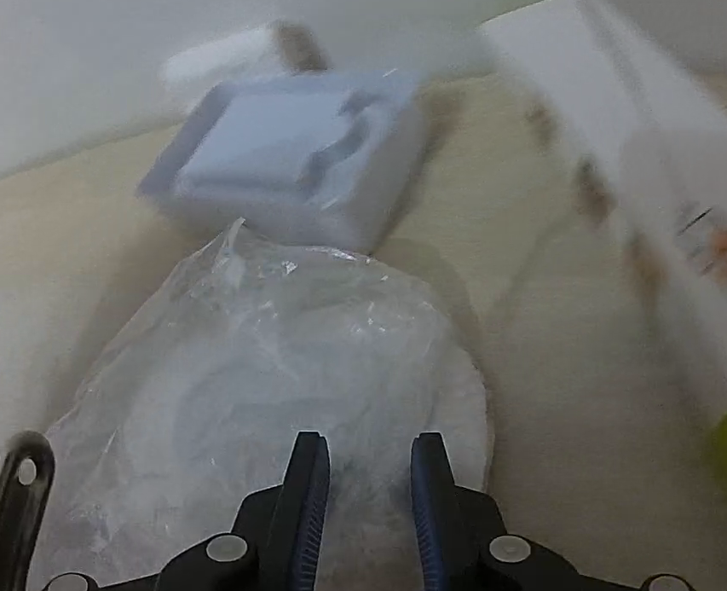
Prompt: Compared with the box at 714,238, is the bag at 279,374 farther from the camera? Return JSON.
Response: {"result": true}

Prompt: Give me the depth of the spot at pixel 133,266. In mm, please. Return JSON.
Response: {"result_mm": 231}

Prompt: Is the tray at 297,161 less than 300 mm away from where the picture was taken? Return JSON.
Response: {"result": true}

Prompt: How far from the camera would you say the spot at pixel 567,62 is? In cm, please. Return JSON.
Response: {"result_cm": 14.9}

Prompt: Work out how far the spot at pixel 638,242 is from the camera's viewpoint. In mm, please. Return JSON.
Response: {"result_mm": 118}

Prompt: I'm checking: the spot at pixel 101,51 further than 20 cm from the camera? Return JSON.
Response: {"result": true}

